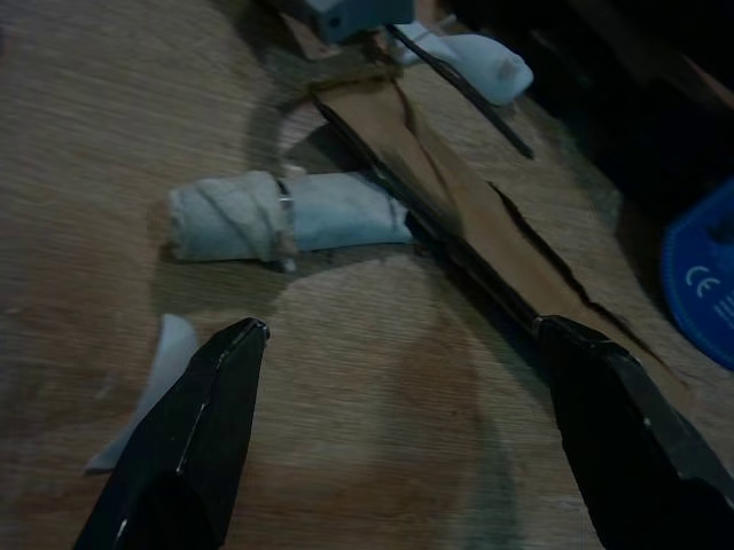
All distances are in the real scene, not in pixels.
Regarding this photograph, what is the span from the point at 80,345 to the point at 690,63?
0.196m

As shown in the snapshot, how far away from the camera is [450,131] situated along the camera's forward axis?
16.0 centimetres

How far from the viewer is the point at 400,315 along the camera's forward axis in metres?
0.128

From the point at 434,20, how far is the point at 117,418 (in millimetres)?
176

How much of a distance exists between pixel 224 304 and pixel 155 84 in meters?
0.068

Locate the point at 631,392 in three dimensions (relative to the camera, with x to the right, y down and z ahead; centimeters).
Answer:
(4.1, 1.9, 7.2)

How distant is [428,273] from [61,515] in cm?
10.1

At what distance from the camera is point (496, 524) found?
0.112 m

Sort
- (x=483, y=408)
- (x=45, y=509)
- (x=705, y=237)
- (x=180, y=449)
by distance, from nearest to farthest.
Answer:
(x=180, y=449) → (x=45, y=509) → (x=483, y=408) → (x=705, y=237)

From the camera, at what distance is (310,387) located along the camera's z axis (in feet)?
0.370

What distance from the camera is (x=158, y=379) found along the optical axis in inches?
4.07

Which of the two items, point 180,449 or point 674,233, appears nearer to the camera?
point 180,449

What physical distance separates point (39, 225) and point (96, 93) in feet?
0.133

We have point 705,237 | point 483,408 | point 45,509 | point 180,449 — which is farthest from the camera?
point 705,237

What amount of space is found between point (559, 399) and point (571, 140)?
121 mm

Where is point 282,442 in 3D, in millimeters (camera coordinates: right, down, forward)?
(-19, 38, 106)

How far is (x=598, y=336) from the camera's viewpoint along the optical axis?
91mm

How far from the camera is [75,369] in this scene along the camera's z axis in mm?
101

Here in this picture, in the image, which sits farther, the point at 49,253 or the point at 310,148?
the point at 310,148

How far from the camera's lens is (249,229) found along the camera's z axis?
11.2 centimetres

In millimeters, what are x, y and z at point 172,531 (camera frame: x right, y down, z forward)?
(-27, 36, 66)

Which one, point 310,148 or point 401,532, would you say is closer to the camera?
point 401,532

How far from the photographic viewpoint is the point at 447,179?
14.3 cm
